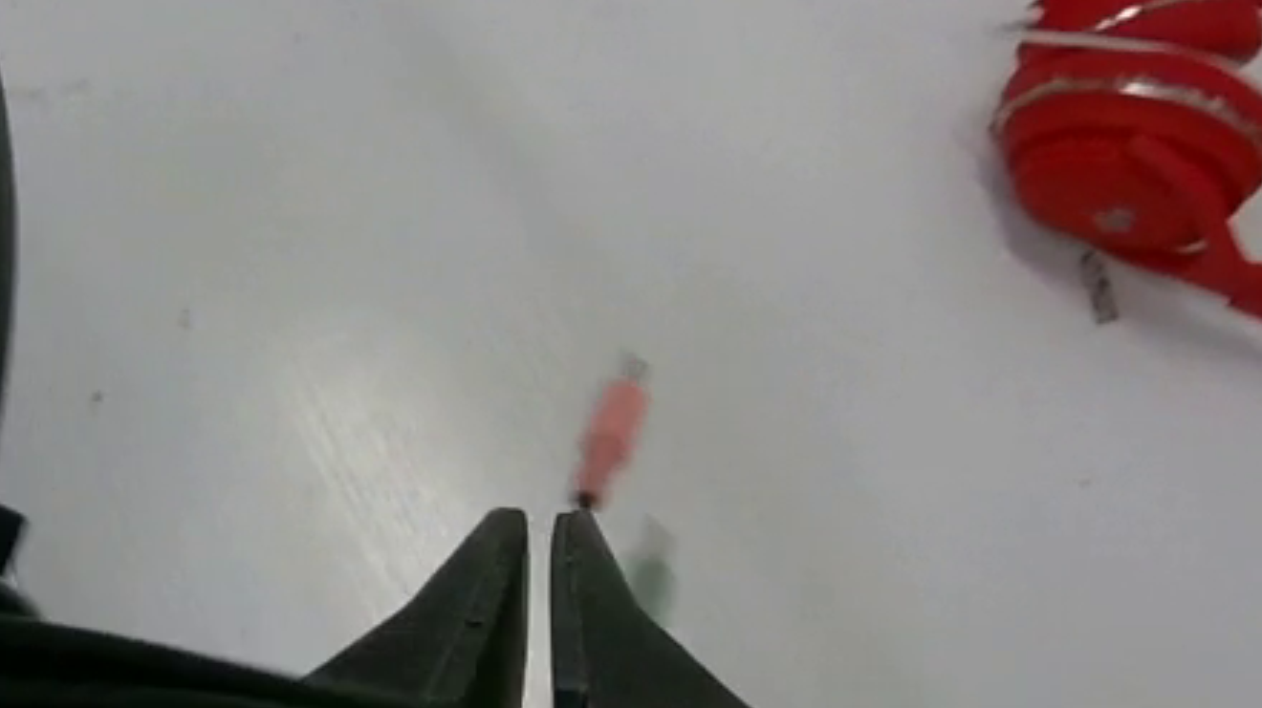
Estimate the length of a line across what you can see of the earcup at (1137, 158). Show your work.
Physical size ≈ 6.9 cm
Edge pixels: (1137, 55), (1137, 250)
Size in the image = 250 - 55 = 195 px
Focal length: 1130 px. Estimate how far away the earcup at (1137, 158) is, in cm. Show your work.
Depth = focal length * physical size / size in the image = 1130 * 6.9 / 195 = 40.0 cm
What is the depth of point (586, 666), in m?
0.09
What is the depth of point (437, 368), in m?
0.40
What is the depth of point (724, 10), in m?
0.47
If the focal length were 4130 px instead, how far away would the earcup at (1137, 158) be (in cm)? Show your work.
Depth = focal length * physical size / size in the image = 4130 * 6.9 / 195 = 146.1 cm
